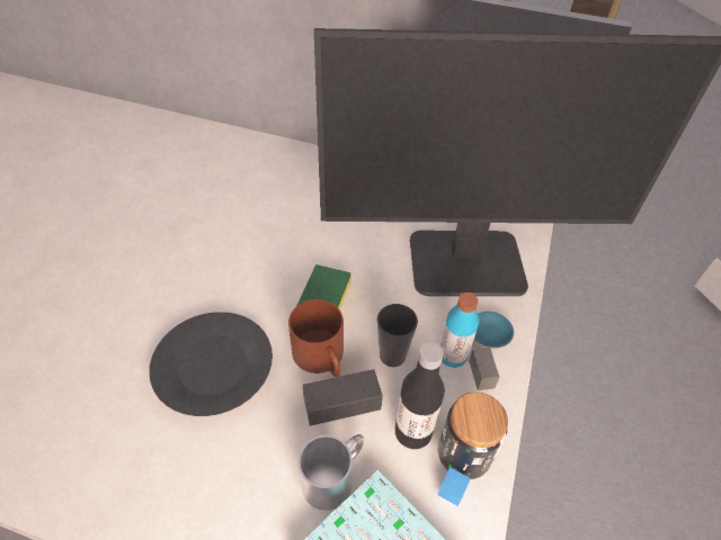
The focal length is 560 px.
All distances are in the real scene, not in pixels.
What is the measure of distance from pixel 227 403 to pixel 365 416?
22.3cm

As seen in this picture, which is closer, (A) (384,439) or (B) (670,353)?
(A) (384,439)

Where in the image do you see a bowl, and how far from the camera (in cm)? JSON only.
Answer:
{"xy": [493, 330], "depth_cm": 101.1}

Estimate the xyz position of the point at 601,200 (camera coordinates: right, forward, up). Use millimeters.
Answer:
(426, 990, 123)

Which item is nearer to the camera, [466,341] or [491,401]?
[491,401]

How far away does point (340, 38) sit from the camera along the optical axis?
75.8 cm

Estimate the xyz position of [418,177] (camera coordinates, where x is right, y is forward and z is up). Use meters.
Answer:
(0.098, 0.943, 0.157)

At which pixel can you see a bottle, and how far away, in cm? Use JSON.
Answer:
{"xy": [460, 331], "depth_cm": 88.1}

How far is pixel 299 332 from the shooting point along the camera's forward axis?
0.978 m

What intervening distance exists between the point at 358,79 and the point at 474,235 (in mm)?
402

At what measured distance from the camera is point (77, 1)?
128.0cm

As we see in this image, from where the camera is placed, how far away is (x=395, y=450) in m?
0.864

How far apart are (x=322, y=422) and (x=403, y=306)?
0.740 feet

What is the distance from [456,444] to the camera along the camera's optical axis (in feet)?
2.524

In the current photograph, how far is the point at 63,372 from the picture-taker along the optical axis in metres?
0.935

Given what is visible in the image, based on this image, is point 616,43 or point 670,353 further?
point 670,353

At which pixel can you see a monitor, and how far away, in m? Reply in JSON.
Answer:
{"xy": [497, 136], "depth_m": 0.883}

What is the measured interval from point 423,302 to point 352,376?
9.29 inches

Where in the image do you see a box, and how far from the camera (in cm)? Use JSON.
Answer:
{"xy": [341, 397], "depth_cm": 86.6}

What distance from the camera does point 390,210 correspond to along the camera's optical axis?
3.285 ft

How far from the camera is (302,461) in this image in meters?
0.782
